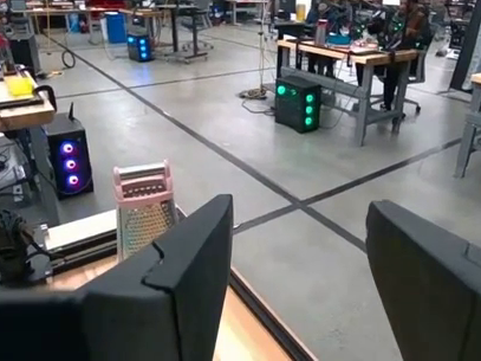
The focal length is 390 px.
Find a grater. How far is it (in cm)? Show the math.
Pixel: (145, 217)
Opposite edges: (117, 214), (175, 207)
Size in pixels = √((175 - 117)² + (214 - 207)²) = 58 px
Real size ≈ 11.5 cm
Distance from the camera = focal length × real size / size in pixels = 390 × 11.5 / 58 = 77.3 cm
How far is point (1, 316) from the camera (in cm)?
3.4
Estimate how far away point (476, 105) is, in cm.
286.5
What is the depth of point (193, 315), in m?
0.067
